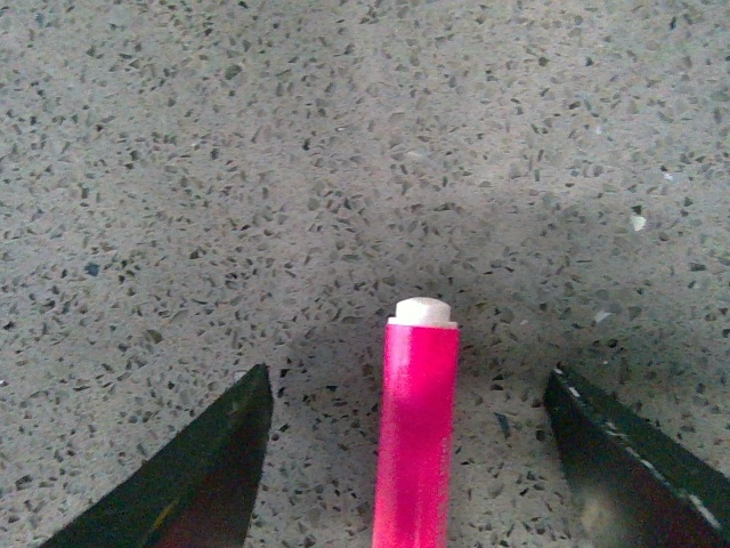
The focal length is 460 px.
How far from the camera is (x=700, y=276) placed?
0.328 ft

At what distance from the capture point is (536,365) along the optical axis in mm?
102

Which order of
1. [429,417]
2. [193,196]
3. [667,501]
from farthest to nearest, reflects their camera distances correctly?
[193,196] → [429,417] → [667,501]

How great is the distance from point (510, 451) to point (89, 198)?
0.393 feet

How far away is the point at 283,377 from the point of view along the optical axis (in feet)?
0.350

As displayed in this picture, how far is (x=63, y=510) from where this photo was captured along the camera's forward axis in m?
0.108

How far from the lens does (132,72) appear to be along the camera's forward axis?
119 mm

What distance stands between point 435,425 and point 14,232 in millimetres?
116

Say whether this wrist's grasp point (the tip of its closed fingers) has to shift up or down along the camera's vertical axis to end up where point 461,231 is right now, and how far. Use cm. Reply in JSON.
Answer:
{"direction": "up", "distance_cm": 3.4}

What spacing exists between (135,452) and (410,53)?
0.387ft

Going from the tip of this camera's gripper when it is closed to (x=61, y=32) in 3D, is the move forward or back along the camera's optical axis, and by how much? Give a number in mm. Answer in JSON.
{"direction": "forward", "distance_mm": 21}

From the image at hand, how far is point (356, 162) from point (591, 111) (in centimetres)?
5.7

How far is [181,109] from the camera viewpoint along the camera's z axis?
116mm

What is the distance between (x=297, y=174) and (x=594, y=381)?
8.4 centimetres

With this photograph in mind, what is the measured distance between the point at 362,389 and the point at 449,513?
3.3cm

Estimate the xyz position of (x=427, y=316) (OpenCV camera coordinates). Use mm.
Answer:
(13, 8, 94)

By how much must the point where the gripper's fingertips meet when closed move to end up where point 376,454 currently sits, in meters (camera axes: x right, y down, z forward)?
(-0.005, 0.017, 0.003)

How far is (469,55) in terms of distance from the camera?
0.110 metres

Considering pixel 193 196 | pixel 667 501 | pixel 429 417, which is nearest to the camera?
pixel 667 501

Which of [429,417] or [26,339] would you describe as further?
[26,339]

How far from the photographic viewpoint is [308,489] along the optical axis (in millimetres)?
104

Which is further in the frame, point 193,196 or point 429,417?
point 193,196

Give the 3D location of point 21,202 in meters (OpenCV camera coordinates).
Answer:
(-0.090, -0.020, 0.118)

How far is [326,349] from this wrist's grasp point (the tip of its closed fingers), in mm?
19

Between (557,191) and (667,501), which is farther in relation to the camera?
(557,191)

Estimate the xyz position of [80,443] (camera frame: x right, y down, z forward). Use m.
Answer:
(-0.069, 0.040, 0.110)

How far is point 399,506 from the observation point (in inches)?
3.59
